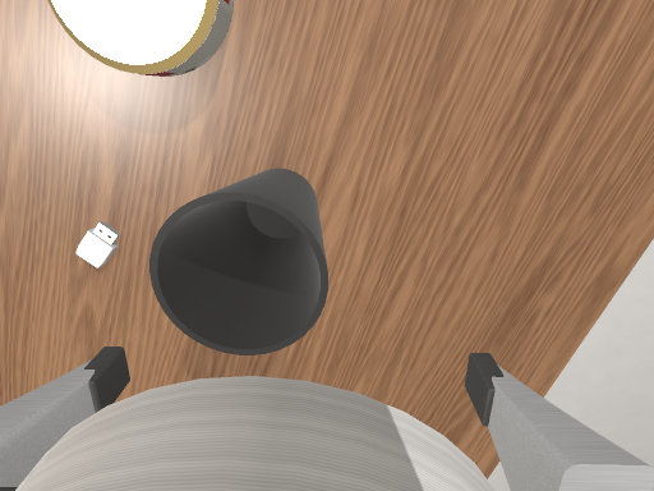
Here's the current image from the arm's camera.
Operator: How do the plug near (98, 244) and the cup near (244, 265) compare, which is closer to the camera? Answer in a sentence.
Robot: It's the cup.
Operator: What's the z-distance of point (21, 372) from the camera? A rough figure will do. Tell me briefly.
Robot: 0.31 m or so.
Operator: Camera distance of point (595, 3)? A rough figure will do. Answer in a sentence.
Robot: I'd say 0.21 m.
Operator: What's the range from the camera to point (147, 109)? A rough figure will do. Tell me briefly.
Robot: Roughly 0.23 m.
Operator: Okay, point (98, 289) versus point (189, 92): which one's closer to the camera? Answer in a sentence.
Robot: That would be point (189, 92).
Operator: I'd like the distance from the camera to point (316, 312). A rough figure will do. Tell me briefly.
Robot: Maybe 0.15 m.
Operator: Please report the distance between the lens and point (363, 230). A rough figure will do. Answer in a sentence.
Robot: Its depth is about 0.26 m.
